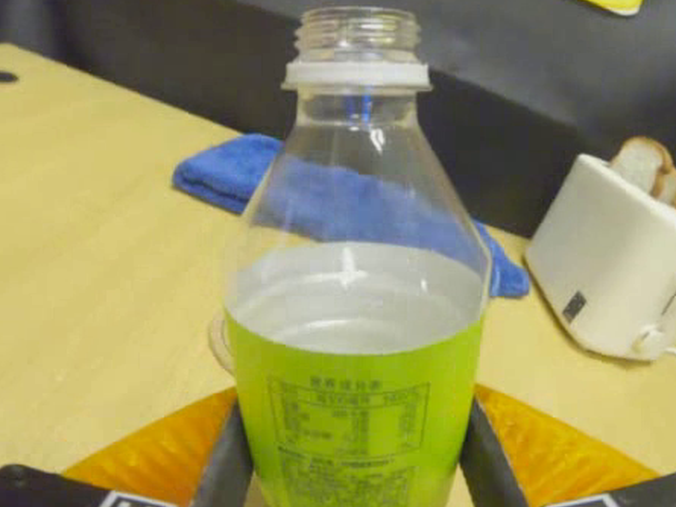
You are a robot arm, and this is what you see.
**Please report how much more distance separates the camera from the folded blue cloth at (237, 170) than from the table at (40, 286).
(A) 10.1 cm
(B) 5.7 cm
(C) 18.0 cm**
(C) 18.0 cm

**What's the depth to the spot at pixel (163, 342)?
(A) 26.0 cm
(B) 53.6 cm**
(A) 26.0 cm

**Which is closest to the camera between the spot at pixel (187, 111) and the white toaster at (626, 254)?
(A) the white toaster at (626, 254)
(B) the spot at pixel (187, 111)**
(A) the white toaster at (626, 254)

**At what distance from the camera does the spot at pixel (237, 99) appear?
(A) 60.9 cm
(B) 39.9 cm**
(A) 60.9 cm

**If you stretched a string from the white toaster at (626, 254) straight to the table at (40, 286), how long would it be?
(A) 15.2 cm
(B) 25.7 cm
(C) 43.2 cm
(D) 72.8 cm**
(C) 43.2 cm

